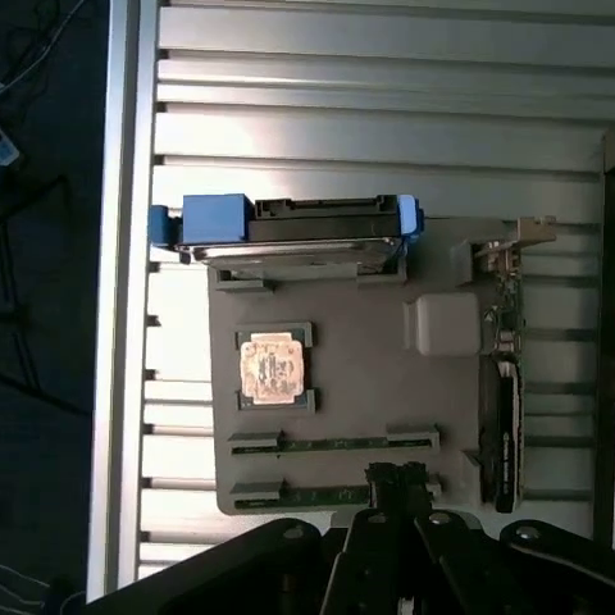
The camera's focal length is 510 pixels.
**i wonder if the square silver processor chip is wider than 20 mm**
Yes.

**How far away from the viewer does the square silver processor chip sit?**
Approx. 348 mm.

